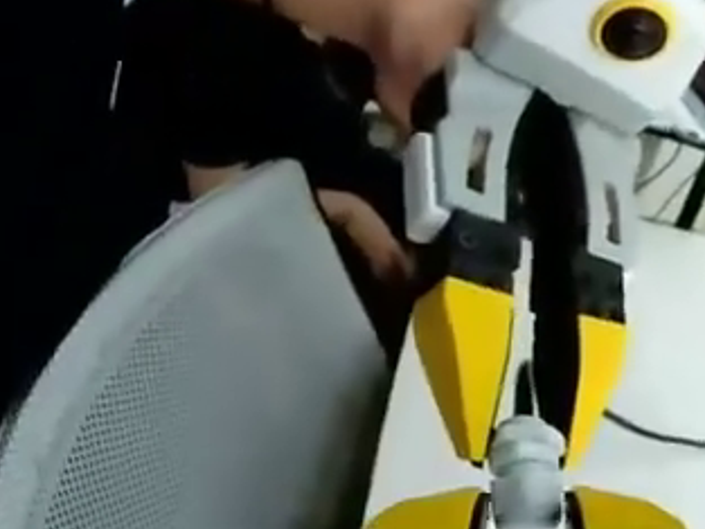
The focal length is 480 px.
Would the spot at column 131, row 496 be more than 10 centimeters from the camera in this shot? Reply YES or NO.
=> YES
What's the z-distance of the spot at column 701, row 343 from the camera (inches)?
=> Estimated at 15.2 inches.
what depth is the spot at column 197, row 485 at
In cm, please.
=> Around 25.2 centimeters.
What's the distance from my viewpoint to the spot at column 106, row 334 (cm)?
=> It's 22.7 centimeters away.
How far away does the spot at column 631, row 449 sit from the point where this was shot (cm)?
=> I'd estimate 30.8 centimeters.
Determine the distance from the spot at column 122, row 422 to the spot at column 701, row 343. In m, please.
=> ~0.506 meters
